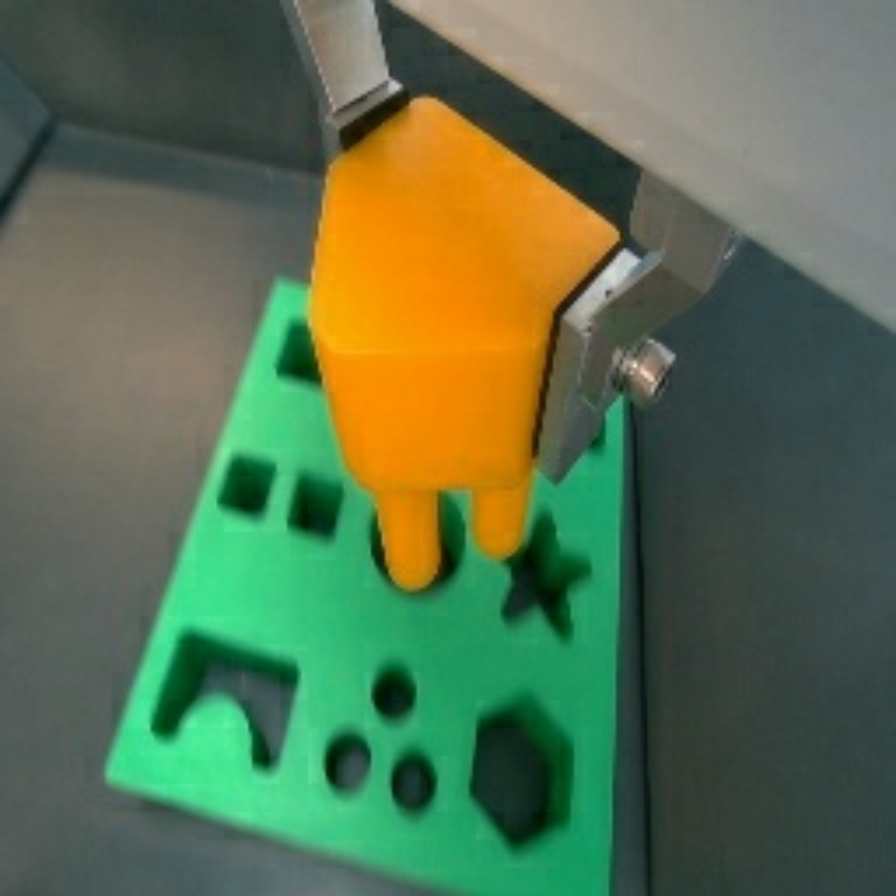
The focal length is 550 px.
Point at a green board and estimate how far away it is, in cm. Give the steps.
Pixel: (460, 736)
Edges: (191, 530), (614, 678)
Size in pixels = sqrt((614 - 191)^2 + (678 - 530)^2) = 448 px
True size: about 22.7 cm
Distance = focal length * true size / size in pixels = 550 * 22.7 / 448 = 27.9 cm
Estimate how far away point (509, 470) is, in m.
0.13
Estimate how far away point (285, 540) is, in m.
0.29
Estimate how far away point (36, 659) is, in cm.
30.2
